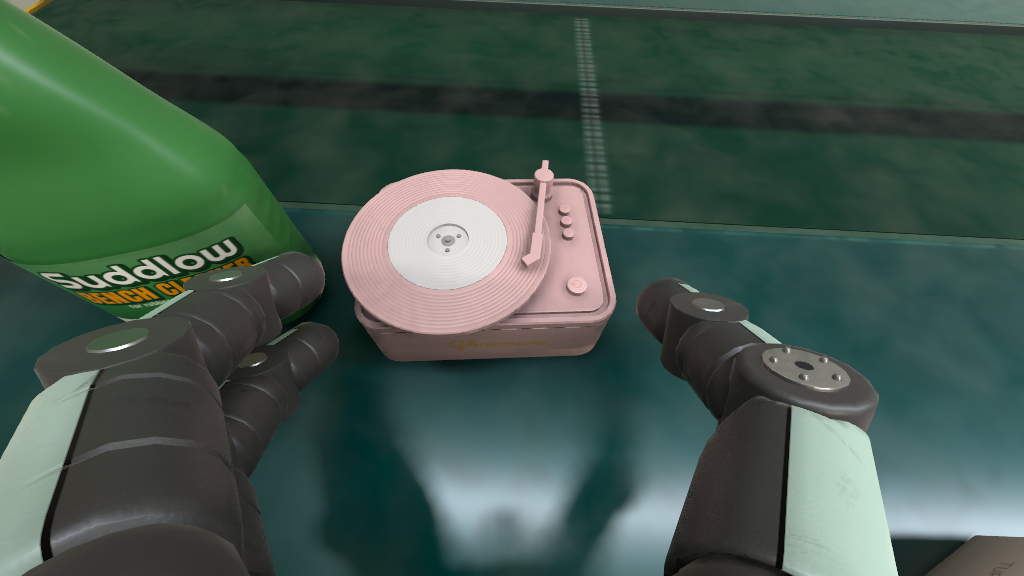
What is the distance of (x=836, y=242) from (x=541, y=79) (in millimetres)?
258

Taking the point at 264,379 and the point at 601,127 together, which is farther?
the point at 601,127

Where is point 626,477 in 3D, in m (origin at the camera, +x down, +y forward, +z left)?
(0.081, 0.159, -0.049)

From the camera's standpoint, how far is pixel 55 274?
0.127 metres

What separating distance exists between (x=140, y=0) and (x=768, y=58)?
65.5 cm

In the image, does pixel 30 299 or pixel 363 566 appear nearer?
pixel 363 566

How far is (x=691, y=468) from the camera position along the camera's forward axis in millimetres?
162

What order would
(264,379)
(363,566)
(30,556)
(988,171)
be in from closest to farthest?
(30,556), (264,379), (363,566), (988,171)

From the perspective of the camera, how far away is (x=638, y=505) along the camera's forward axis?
0.154 meters

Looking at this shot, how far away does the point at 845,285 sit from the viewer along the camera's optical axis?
21.4 cm

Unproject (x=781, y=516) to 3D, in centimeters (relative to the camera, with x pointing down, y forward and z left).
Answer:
(3.3, 5.3, -3.9)

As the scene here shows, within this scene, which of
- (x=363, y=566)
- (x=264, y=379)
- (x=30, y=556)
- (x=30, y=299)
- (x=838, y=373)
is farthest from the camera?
(x=30, y=299)

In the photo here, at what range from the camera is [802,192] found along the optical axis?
0.868 feet

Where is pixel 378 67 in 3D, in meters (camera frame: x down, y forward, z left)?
(-0.201, 0.338, 0.122)

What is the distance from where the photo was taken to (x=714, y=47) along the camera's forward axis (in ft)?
1.216

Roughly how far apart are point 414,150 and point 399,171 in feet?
0.080

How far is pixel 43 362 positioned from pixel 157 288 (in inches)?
3.49

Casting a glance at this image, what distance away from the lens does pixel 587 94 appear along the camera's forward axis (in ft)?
1.059

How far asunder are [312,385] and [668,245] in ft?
0.690

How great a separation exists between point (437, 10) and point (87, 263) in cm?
40.5

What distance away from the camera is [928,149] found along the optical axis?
293mm

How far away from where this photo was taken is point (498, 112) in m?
0.307

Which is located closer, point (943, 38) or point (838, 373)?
point (838, 373)
